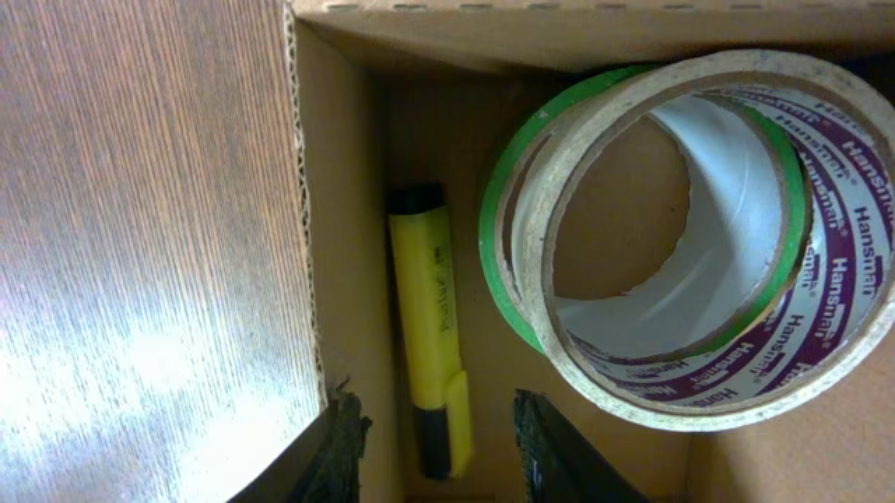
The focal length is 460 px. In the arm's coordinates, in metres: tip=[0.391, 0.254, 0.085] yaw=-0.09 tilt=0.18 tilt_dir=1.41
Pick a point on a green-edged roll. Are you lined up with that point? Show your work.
Green-edged roll: pixel (492, 239)
Where the gripper would land: (441, 291)
Gap right in the image: about 0.016 m
Gap up in the image: about 0.026 m
Image right, in the arm's axes = (cos(yaw), sin(yaw)) = (cos(-0.09), sin(-0.09)) = (0.996, -0.090)
Image up, in the arm's axes = (-sin(yaw), cos(yaw)) = (0.090, 0.996)
Move = gap right * image right + gap up * image up = 0.016 * (0.996, -0.090) + 0.026 * (0.090, 0.996) = (0.018, 0.024) m
New position = tip + move = (0.391, 0.254) + (0.018, 0.024) = (0.409, 0.278) m
Distance to move = sqrt(0.018^2 + 0.024^2) = 0.030 m
Lined up (within 0.02 m)? 0.030 >= 0.02, so no
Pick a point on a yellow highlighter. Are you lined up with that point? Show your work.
Yellow highlighter: pixel (430, 322)
Where the gripper would land: (441, 291)
Gap right in the image: about -0.005 m
Gap up in the image: about -0.012 m
Image right, in the arm's axes = (cos(yaw), sin(yaw)) = (cos(-0.09), sin(-0.09)) = (0.996, -0.090)
Image up, in the arm's axes = (-sin(yaw), cos(yaw)) = (0.090, 0.996)
Move = gap right * image right + gap up * image up = -0.005 * (0.996, -0.090) + (-0.012) * (0.090, 0.996) = (-0.006, -0.012) m
New position = tip + move = (0.391, 0.254) + (-0.006, -0.012) = (0.385, 0.242) m
Distance to move = sqrt((-0.006)^2 + (-0.012)^2) = 0.013 m
Lined up (within 0.02 m)? 0.013 < 0.02, so yes
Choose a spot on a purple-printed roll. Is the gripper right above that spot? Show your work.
Purple-printed roll: pixel (839, 239)
Where the gripper would land: (441, 291)
Gap right in the image: about 0.103 m
Gap up in the image: about 0.030 m
Image right, in the arm's axes = (cos(yaw), sin(yaw)) = (cos(-0.09), sin(-0.09)) = (0.996, -0.090)
Image up, in the arm's axes = (-sin(yaw), cos(yaw)) = (0.090, 0.996)
Move = gap right * image right + gap up * image up = 0.103 * (0.996, -0.090) + 0.030 * (0.090, 0.996) = (0.105, 0.021) m
New position = tip + move = (0.391, 0.254) + (0.105, 0.021) = (0.496, 0.275) m
Distance to move = sqrt(0.105^2 + 0.021^2) = 0.107 m
Lined up (within 0.02 m)? 0.107 >= 0.02, so no
